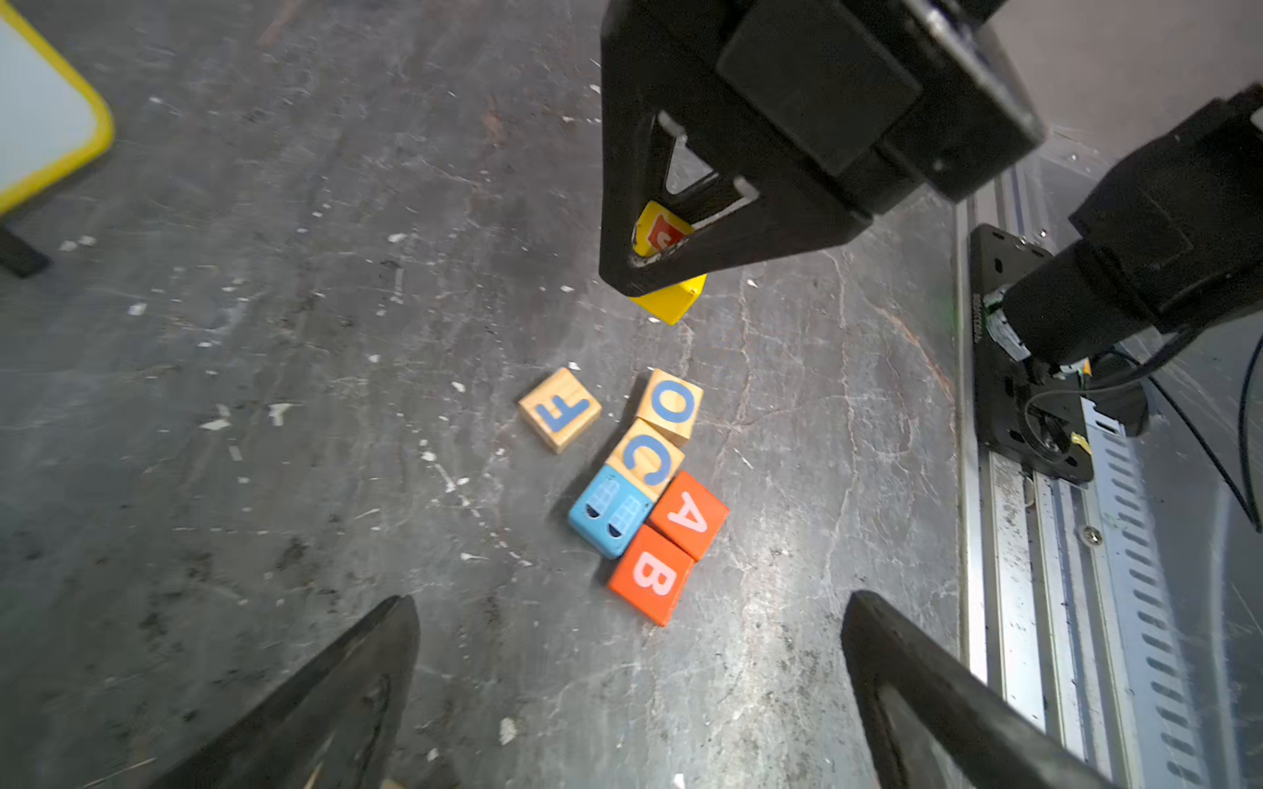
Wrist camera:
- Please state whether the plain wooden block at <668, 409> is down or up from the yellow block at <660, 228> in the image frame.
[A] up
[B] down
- B
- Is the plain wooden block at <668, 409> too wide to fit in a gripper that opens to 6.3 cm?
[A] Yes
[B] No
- B
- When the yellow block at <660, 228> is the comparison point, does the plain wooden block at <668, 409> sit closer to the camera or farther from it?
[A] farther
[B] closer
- A
